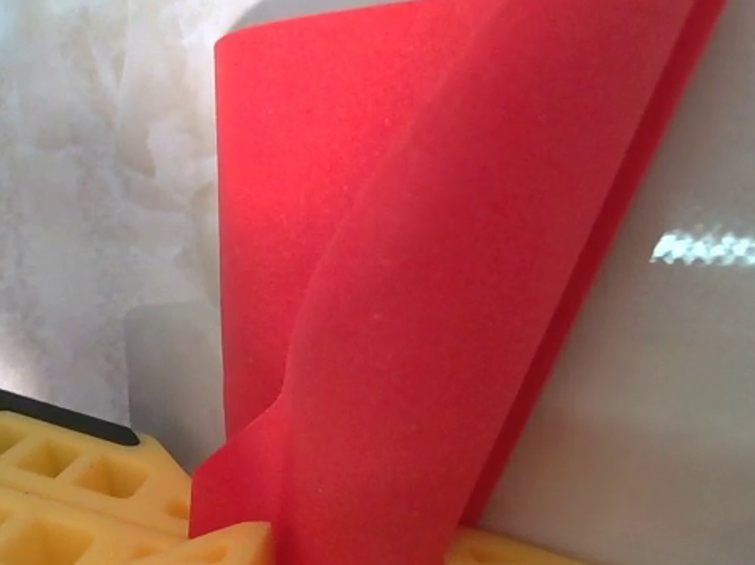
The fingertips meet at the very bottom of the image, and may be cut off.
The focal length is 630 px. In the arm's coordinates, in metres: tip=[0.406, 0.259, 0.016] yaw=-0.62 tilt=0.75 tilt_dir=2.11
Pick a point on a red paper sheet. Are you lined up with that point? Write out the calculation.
Red paper sheet: at (434, 159)
Going straight down, the gripper lands at: (351, 550)
Error right in the image: about 0.013 m
Error up in the image: about 0.056 m
Image right, in the arm's axes = (cos(yaw), sin(yaw)) = (cos(-0.62), sin(-0.62)) = (0.814, -0.581)
Image up, in the arm's axes = (-sin(yaw), cos(yaw)) = (0.581, 0.814)
Move = error right * image right + error up * image up = 0.013 * (0.814, -0.581) + 0.056 * (0.581, 0.814) = (0.043, 0.038) m
Target = tip + move = (0.406, 0.259) + (0.043, 0.038) = (0.449, 0.297) m
Length of the move = sqrt(0.043^2 + 0.038^2) = 0.057 m
Lined up (within 0.02 m)? 0.057 >= 0.02, so no
